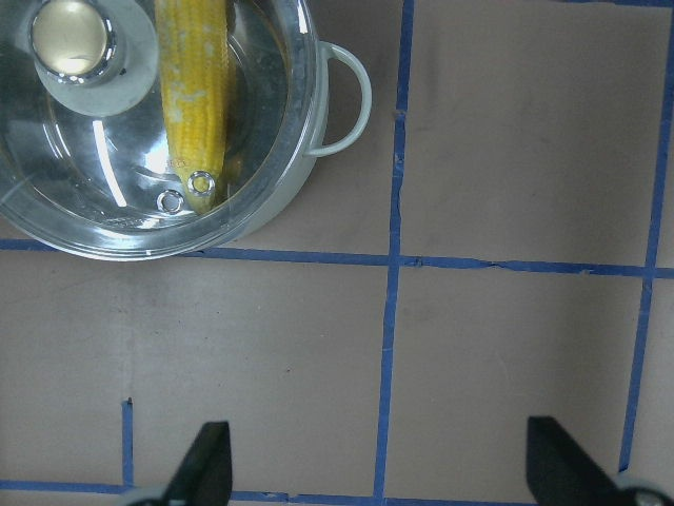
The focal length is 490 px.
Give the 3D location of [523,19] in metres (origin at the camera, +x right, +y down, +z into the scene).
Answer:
(0.159, -0.203, 0.428)

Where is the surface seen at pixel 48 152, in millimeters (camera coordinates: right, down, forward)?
(-213, -70, 350)

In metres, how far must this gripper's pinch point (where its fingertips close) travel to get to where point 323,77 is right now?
0.238

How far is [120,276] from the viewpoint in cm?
45.4

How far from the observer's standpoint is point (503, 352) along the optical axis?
464 millimetres

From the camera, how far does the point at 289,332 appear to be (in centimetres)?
46.1

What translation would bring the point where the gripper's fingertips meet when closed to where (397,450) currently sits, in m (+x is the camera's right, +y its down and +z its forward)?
(0.042, 0.136, 0.315)

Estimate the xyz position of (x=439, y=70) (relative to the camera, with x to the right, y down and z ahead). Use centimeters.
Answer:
(8.6, -16.0, 43.3)

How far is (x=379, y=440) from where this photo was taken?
1.553ft

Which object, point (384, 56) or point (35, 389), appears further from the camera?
point (35, 389)

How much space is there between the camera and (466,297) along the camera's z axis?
457mm

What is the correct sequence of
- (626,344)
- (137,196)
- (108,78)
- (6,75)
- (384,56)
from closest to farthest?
1. (108,78)
2. (6,75)
3. (137,196)
4. (384,56)
5. (626,344)

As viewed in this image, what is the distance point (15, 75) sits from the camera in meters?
0.324

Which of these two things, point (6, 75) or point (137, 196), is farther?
point (137, 196)

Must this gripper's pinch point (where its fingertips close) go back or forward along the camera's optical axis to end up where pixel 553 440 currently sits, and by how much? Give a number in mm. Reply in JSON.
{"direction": "back", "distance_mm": 30}

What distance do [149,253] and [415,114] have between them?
0.260 meters

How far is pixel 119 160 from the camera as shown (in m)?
0.373

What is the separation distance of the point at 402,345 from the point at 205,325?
0.187m

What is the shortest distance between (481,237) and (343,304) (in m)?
0.142

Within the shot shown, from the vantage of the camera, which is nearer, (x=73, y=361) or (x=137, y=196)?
(x=137, y=196)

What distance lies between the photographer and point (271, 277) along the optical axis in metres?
0.455

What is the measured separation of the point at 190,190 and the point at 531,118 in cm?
30.2

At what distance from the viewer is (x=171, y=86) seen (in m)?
0.343

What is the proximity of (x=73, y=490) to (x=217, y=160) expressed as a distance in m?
0.369

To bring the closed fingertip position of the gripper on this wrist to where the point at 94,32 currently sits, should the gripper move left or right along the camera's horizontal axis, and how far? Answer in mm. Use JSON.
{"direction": "left", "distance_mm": 134}

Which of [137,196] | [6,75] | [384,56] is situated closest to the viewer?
[6,75]

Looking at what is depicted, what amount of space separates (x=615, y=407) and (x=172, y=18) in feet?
1.680
